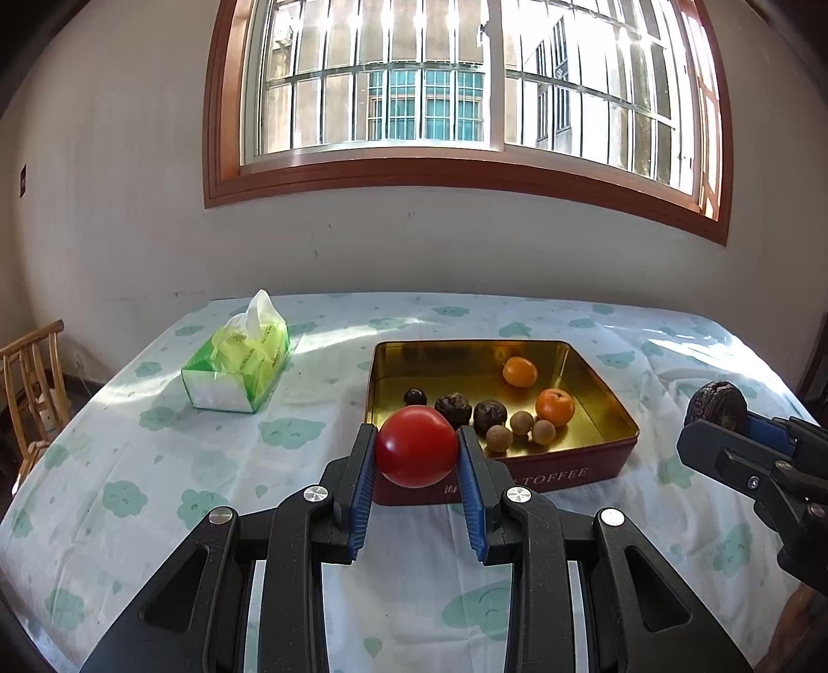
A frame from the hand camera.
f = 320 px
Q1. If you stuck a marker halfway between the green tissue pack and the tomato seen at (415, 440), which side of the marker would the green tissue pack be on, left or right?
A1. left

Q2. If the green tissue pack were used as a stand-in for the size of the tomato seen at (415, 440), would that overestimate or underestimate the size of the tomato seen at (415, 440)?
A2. overestimate

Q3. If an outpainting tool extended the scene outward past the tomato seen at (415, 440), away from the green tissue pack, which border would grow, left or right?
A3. right

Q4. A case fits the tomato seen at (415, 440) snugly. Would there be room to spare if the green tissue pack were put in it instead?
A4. no

